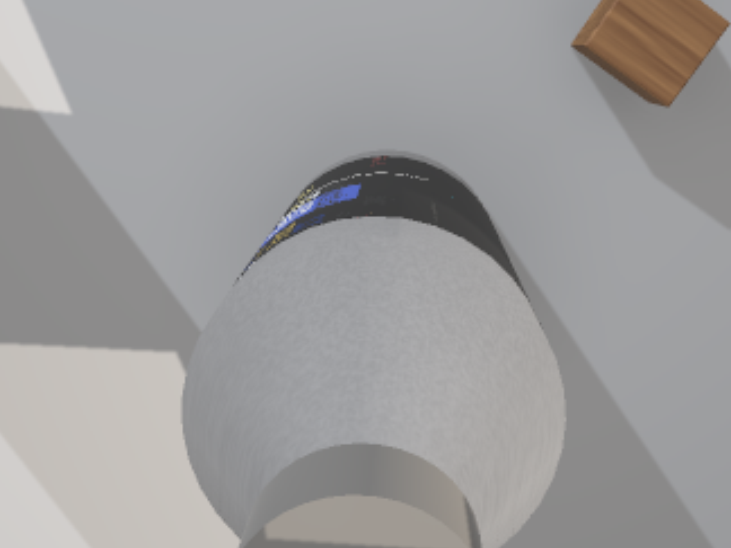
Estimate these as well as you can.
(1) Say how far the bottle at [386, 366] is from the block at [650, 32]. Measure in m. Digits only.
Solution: 0.143
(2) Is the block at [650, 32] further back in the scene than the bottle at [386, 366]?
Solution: yes
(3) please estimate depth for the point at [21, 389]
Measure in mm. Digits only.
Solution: 279
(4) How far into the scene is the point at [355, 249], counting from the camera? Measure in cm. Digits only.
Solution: 13.8
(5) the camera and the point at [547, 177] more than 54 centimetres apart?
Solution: no
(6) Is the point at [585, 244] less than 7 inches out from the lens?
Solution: no
